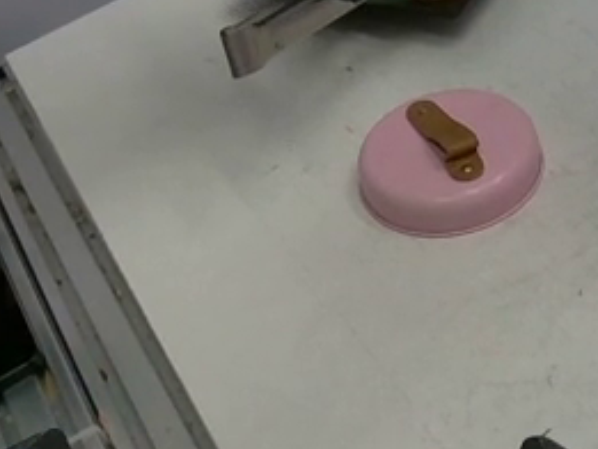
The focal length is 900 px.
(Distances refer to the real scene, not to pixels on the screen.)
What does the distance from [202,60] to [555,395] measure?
412 millimetres

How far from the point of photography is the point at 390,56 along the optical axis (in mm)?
655

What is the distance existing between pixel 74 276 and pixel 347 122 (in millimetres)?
205

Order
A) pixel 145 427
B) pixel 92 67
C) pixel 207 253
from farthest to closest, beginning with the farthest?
1. pixel 92 67
2. pixel 207 253
3. pixel 145 427

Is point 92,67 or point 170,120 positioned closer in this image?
point 170,120

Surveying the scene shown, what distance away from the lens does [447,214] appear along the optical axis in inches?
19.92

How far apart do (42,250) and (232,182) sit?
13.8 centimetres

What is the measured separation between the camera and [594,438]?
39.7 centimetres

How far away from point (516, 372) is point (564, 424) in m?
0.039

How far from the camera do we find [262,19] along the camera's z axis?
21.16 inches

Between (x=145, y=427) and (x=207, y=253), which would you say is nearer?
(x=145, y=427)

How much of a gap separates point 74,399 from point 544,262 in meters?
0.272

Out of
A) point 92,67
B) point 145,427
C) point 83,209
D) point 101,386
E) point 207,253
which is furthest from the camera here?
point 92,67

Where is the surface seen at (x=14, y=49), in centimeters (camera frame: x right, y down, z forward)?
(-24.4, -14.8, 80.8)

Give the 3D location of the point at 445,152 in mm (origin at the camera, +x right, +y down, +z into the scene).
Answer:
(84, -40, 518)

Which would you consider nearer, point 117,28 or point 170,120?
point 170,120

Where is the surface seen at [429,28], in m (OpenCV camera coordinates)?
(0.094, -0.138, 0.667)

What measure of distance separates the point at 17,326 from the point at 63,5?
1.361 ft

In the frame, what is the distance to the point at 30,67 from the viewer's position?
0.780 metres

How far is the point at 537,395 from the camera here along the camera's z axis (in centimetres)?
42.2

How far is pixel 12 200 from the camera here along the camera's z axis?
665 mm

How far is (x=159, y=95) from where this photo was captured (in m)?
0.699

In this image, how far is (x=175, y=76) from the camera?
28.01 inches
